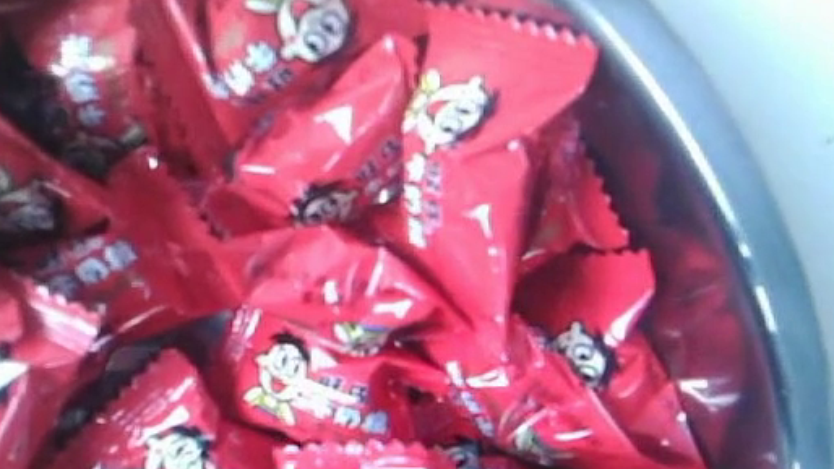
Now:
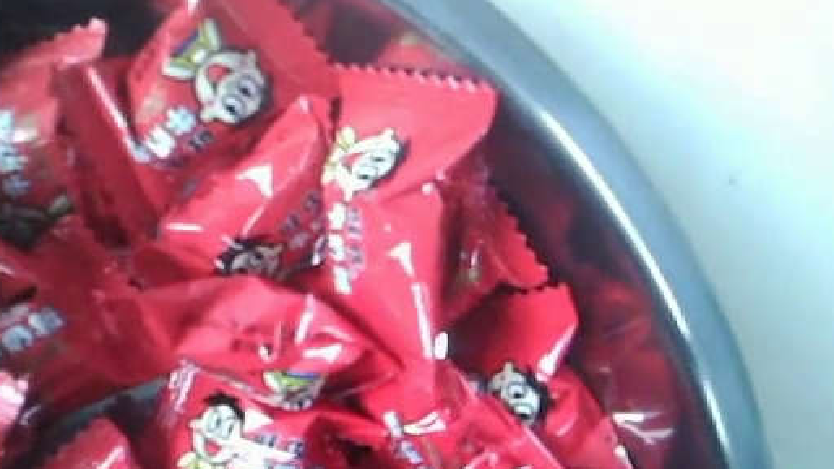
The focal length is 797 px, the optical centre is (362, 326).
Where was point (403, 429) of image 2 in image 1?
[465, 380]
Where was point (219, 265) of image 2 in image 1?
[293, 210]
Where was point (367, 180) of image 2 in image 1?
[450, 134]
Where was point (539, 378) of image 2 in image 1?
[607, 342]
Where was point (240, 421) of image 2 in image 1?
[306, 361]
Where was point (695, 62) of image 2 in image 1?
[812, 5]
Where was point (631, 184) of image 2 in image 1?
[733, 155]
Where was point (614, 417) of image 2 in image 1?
[679, 384]
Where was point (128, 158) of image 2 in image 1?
[205, 92]
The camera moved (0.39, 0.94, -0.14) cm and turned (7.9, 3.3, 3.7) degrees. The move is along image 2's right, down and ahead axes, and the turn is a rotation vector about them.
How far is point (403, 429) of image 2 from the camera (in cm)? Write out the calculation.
Match in image 1: (465, 380)
Lens distortion: small
Without the rotation = (465, 380) rotated by (-7.9, -3.3, -3.7) degrees = (427, 486)
Shift in y = 486 - 429 = 57 px
Pixels from centre = 486 - 326 = 160 px
Depth = (focal length * move down - pixels from centre * move ahead) / shift = (797 * 0.94 - 160 * (-0.14)) / 57 = (749.18 - (-22.4)) / 57 = 771.58 / 57 = 13.5 cm
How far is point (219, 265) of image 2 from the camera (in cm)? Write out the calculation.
Match in image 1: (293, 210)
Lens distortion: small
Without the rotation = (293, 210) rotated by (-7.9, -3.3, -3.7) degrees = (244, 326)
Shift in y = 326 - 265 = 61 px
Pixels from centre = 326 - 326 = 0 px
Depth = (focal length * move down - pixels from centre * move ahead) / shift = (797 * 0.94 - 0 * (-0.14)) / 61 = (749.18 - 0) / 61 = 749.18 / 61 = 12.3 cm
